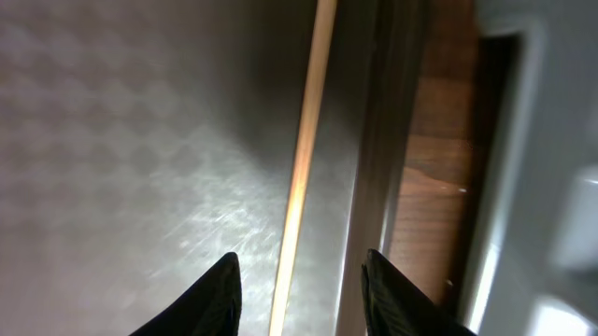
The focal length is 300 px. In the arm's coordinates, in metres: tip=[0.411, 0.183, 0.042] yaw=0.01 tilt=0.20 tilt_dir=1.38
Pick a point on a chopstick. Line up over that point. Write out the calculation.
Chopstick: pixel (301, 176)
Spot straight below the gripper: (292, 218)
Offset right in the image ~ 0.004 m
Offset up in the image ~ 0.020 m
Image right, in the arm's axes = (cos(yaw), sin(yaw)) = (cos(0.01), sin(0.01)) = (1.000, 0.010)
Image up, in the arm's axes = (-sin(yaw), cos(yaw)) = (-0.010, 1.000)
Move = offset right * image right + offset up * image up = 0.004 * (1.000, 0.010) + 0.020 * (-0.010, 1.000) = (0.004, 0.020) m
Target = tip + move = (0.411, 0.183) + (0.004, 0.020) = (0.415, 0.203) m
Distance to move = sqrt(0.004**2 + 0.020**2) = 0.02040 m
Lined up already (within 0.02 m)? 0.02040 >= 0.02, so no
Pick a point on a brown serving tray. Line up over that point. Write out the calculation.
Brown serving tray: pixel (122, 141)
Spot straight below the gripper: (292, 218)
Offset right in the image ~ -0.073 m
Offset up in the image ~ 0.036 m
Image right, in the arm's axes = (cos(yaw), sin(yaw)) = (cos(0.01), sin(0.01)) = (1.000, 0.010)
Image up, in the arm's axes = (-sin(yaw), cos(yaw)) = (-0.010, 1.000)
Move = offset right * image right + offset up * image up = -0.073 * (1.000, 0.010) + 0.036 * (-0.010, 1.000) = (-0.073, 0.035) m
Target = tip + move = (0.411, 0.183) + (-0.073, 0.035) = (0.338, 0.218) m
Distance to move = sqrt((-0.073)**2 + 0.035**2) = 0.081 m
Lined up already (within 0.02 m)? 0.081 >= 0.02, so no
